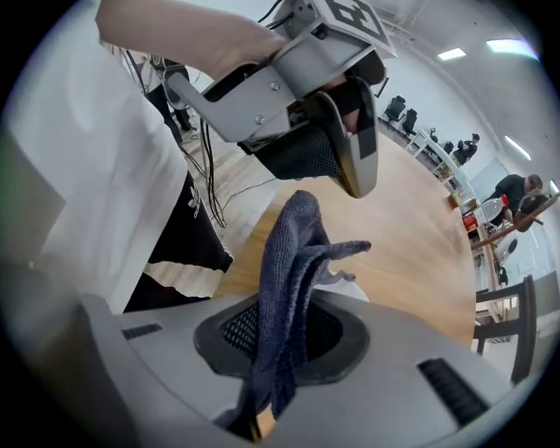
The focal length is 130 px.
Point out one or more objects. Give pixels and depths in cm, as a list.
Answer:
- plate [339,285]: 13.2 cm
- cloth [292,262]: 8.3 cm

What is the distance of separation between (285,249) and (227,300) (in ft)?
0.166

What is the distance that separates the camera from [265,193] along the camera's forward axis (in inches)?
42.66

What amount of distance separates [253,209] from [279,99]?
97.6 cm

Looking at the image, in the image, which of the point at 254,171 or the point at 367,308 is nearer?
the point at 367,308

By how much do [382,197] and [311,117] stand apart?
210mm

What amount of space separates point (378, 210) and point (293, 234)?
0.643 feet

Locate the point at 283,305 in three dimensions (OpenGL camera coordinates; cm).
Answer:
(0.0, -5.1, -7.4)

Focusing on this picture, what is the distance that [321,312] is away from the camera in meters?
0.069

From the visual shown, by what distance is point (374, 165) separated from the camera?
9.7 cm

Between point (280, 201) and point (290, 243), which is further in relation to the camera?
point (280, 201)

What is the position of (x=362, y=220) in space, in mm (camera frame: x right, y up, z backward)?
(119, 3, -183)

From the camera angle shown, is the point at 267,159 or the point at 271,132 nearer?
the point at 271,132

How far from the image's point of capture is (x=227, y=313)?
0.200 feet

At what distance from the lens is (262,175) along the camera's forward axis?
3.831 feet

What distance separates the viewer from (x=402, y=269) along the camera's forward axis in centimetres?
15.8

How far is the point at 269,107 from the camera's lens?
61 mm

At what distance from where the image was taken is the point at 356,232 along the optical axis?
172 millimetres
